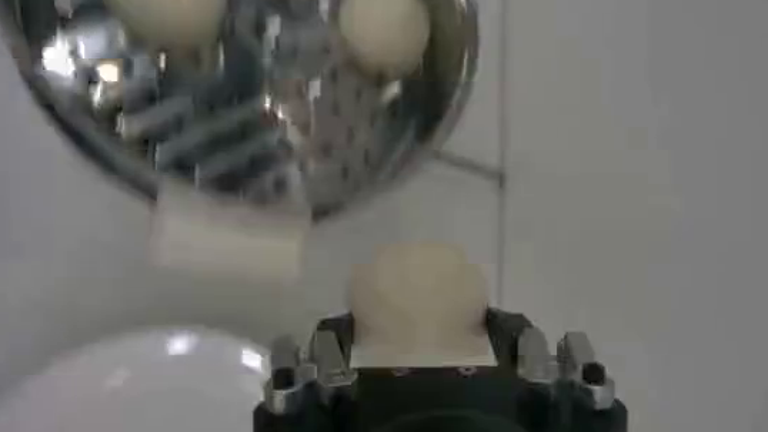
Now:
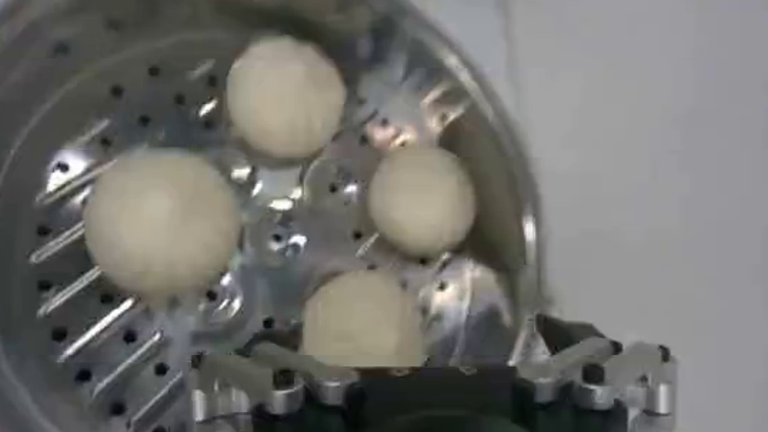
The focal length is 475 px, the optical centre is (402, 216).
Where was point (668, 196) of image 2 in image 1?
[610, 86]
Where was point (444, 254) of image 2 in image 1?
[395, 84]
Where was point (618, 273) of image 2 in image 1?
[559, 156]
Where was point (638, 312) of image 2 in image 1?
[569, 189]
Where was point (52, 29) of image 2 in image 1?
out of view
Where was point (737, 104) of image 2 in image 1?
[678, 2]
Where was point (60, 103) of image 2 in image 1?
out of view
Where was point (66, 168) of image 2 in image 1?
out of view
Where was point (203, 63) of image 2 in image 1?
out of view
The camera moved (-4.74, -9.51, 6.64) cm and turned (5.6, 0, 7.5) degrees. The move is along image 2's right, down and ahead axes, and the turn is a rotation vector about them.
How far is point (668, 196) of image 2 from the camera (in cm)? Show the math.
In image 1: (610, 86)
Lens distortion: small
With the camera's turn undone = (610, 86) rotated by (-5.6, 0, -7.5) degrees = (590, 109)
Shift in y = 109 - 196 = -87 px
Pixels from centre = 109 - 216 = -107 px
Depth = (focal length * move down - pixels from centre * move ahead) / shift = (475 * (-9.51) - (-107) * 6.64) / (-87) = (-4517.25 - (-710.48)) / (-87) = -3806.77 / (-87) = 43.8 cm
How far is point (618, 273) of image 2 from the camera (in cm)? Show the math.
In image 1: (559, 156)
Lens distortion: small
With the camera's turn undone = (559, 156) rotated by (-5.6, 0, -7.5) degrees = (551, 183)
Shift in y = 183 - 273 = -90 px
Pixels from centre = 183 - 216 = -33 px
Depth = (focal length * move down - pixels from centre * move ahead) / shift = (475 * (-9.51) - (-33) * 6.64) / (-90) = (-4517.25 - (-219.12)) / (-90) = -4298.13 / (-90) = 47.8 cm
